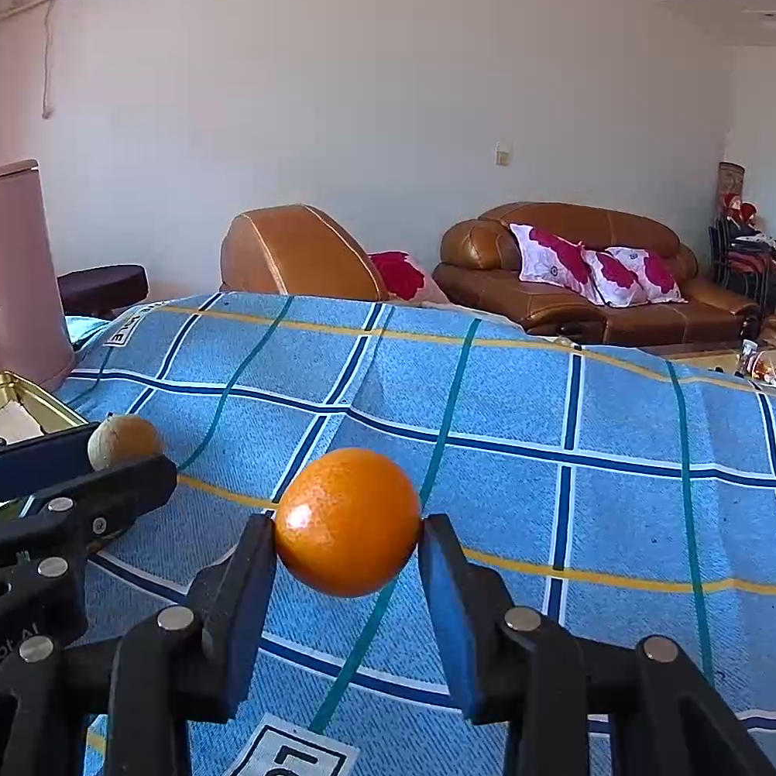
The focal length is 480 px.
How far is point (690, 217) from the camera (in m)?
2.92
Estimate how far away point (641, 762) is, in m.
0.04
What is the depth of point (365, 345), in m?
0.35
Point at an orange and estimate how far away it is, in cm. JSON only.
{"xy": [348, 516], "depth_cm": 10.7}
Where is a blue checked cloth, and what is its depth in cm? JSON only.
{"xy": [594, 467], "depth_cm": 24.9}
